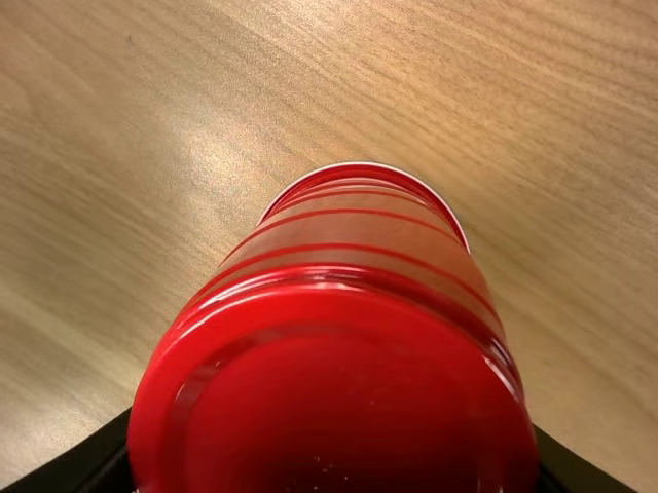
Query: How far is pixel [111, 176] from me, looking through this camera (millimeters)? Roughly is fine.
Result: 172
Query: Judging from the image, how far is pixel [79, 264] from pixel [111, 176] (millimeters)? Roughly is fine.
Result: 44
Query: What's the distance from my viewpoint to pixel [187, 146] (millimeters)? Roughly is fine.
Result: 166
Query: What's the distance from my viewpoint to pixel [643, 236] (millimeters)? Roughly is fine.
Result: 153
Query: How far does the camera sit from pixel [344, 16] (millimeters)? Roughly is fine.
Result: 151
